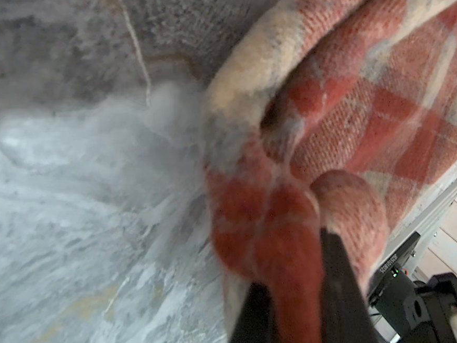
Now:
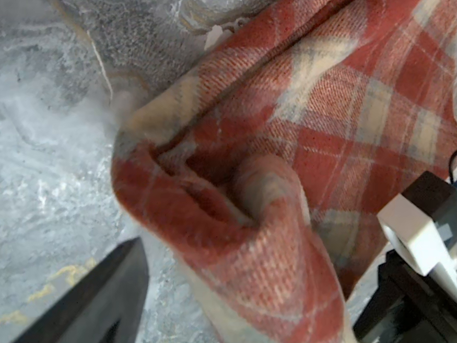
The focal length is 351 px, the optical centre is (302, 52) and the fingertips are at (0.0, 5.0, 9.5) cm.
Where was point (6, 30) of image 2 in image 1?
out of view
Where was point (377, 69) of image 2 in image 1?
out of view
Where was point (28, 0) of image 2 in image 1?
out of view
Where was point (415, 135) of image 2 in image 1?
out of view
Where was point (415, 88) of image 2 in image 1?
out of view
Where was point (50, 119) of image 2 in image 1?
[57, 131]
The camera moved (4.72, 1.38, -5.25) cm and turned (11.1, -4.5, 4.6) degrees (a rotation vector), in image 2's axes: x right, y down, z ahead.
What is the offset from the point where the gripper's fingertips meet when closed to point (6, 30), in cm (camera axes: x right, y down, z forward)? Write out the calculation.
Match in image 1: out of view, so can't triangulate
Depth by eye ≈ 11.9 cm
Right of the camera = (x - centre x) × depth / focal length = (6 - 302) × 11.9 / 351 = -10.0 cm
Down from the camera = (y - centre y) × depth / focal length = (30 - 52) × 11.9 / 351 = -0.7 cm
From the fingertips = (right, down, depth) - fingertips = (-10.0, -0.7, 11.9) - (0.0, 5.0, 9.5) = (-10.0, -5.7, 2.4) cm
If I closed now, would that point be between the fingertips? no
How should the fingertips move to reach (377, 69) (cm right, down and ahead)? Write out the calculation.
Match in image 1: out of view, so can't triangulate
Depth by eye ≈ 25.0 cm
Right of the camera = (x - centre x) × depth / focal length = (377 - 302) × 25.0 / 351 = 5.3 cm
Down from the camera = (y - centre y) × depth / focal length = (69 - 52) × 25.0 / 351 = 1.2 cm
From the fingertips = (right, down, depth) - fingertips = (5.3, 1.2, 25.0) - (0.0, 5.0, 9.5) = (5.3, -3.8, 15.5) cm
If I closed now, would that point be between the fingertips? no
